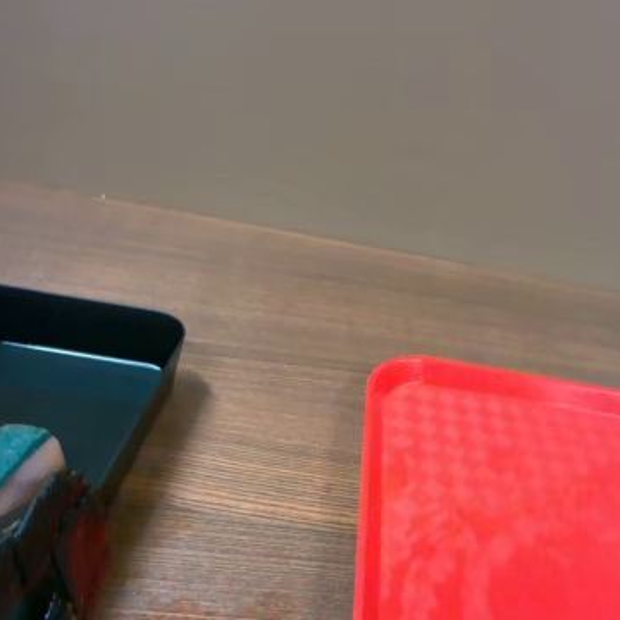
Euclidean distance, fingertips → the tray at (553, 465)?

30 cm

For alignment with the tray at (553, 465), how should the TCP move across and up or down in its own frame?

11 cm to the right, 18 cm down

